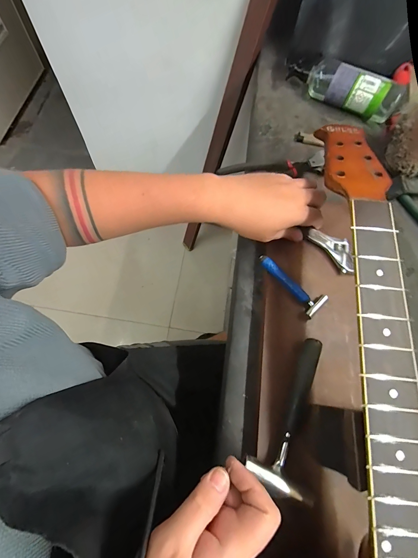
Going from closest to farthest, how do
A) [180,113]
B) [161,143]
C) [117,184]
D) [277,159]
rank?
[117,184] → [277,159] → [180,113] → [161,143]

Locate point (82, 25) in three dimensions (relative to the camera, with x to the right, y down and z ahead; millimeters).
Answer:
(-330, -660, 709)

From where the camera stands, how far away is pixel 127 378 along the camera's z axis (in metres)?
0.316

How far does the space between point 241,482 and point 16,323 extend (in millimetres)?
223

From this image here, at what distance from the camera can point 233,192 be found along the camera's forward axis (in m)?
0.346

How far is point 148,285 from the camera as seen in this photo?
1279mm

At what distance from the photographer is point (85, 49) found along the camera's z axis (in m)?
0.775

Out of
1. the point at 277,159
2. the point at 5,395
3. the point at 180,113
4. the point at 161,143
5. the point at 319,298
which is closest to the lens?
the point at 5,395

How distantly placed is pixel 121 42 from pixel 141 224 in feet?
2.326

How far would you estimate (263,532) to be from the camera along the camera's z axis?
0.657ft

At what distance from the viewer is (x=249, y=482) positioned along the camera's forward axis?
0.221 metres

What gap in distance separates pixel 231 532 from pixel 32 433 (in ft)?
0.545

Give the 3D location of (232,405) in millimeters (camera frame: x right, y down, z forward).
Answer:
(31, 170, 354)

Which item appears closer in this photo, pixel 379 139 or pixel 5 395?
pixel 5 395

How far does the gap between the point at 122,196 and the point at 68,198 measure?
0.217 feet

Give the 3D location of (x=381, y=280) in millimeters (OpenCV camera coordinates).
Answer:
(175, 2, 277)

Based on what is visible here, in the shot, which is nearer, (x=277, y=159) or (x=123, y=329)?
(x=277, y=159)

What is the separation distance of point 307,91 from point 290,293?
18.69 inches

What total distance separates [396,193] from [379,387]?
15.07 inches

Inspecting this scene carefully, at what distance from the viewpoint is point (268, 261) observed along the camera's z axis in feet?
1.271

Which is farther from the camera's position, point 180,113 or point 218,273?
point 218,273

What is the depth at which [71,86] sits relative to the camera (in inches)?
36.78

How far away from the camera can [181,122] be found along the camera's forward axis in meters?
1.047
